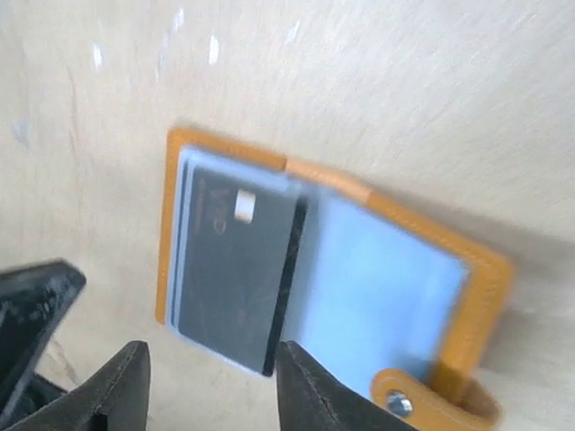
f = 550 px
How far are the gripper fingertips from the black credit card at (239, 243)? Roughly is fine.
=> 9 cm
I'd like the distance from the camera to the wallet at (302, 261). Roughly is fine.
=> 22 cm
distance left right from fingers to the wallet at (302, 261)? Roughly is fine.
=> 4 cm right
